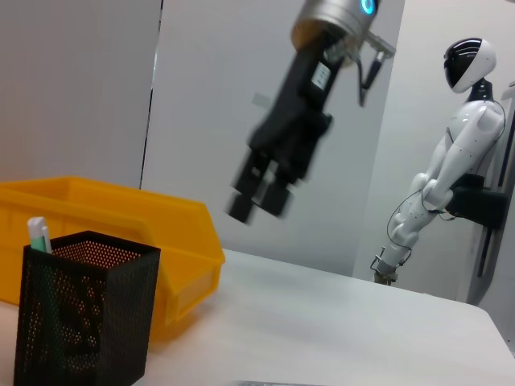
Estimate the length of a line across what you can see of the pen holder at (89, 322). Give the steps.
Physical size ≈ 9.7 cm
Edge pixels: (19, 305), (152, 316)
Size in the image = √((152 - 19)² + (316 - 305)²) = 133 px
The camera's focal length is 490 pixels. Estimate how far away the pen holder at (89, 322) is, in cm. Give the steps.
Distance from the camera = focal length · physical size / size in the image = 490 · 9.7 / 133 = 35.7 cm
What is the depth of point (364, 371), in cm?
47.8
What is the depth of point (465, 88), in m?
1.884
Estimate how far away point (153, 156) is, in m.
0.871
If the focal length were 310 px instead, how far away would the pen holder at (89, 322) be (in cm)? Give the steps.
Distance from the camera = focal length · physical size / size in the image = 310 · 9.7 / 133 = 22.6 cm
